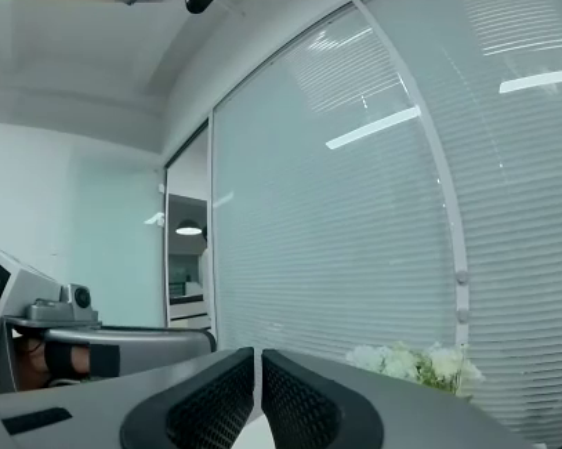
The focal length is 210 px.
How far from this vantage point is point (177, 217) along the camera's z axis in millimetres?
2013

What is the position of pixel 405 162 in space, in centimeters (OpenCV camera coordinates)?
(38.0, -19.4, 59.3)

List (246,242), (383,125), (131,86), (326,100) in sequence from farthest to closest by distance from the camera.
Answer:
(131,86), (246,242), (326,100), (383,125)

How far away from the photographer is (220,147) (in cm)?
128.1

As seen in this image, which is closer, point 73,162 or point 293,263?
point 293,263

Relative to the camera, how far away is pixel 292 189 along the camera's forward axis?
34.00 inches

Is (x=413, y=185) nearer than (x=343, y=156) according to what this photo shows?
Yes

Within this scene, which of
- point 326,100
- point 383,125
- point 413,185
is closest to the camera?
point 413,185

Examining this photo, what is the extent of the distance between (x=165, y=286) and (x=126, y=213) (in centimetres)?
79.5

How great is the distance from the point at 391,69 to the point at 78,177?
2.294 meters

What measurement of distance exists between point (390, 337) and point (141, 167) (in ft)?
7.699

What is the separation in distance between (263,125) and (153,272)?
5.376ft

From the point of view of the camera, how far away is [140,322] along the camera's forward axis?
1526mm

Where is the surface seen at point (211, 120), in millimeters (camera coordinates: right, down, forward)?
(-482, -757, 1389)

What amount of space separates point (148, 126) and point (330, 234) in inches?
93.11

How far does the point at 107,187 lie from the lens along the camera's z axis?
1544 millimetres

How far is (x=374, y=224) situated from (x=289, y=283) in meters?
0.395

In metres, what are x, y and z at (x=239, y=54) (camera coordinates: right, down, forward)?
(-0.264, -1.216, 1.264)

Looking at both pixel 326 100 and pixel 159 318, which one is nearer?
pixel 326 100

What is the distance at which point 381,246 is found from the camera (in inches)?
23.97

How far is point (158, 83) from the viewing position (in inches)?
81.11

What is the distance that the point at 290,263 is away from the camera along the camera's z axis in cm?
82.1

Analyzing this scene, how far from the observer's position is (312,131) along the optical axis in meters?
0.831
